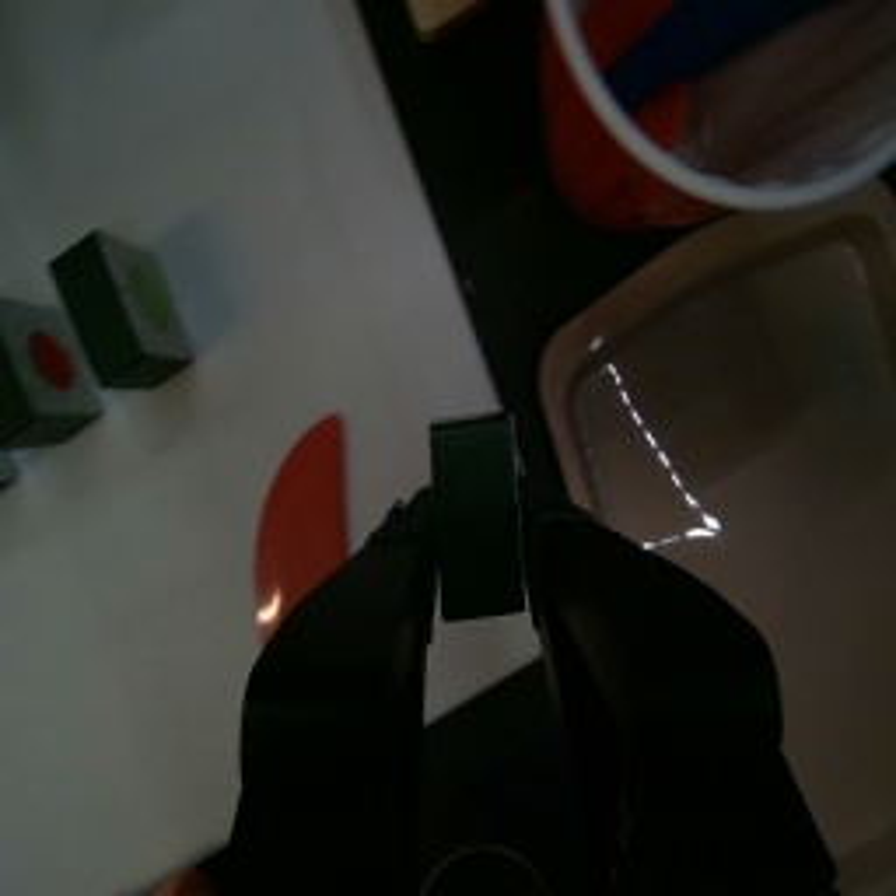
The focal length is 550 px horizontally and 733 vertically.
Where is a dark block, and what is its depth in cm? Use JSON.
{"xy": [120, 302], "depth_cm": 18.2}
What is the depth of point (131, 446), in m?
0.221
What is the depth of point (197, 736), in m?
0.226
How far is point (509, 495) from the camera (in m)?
0.110
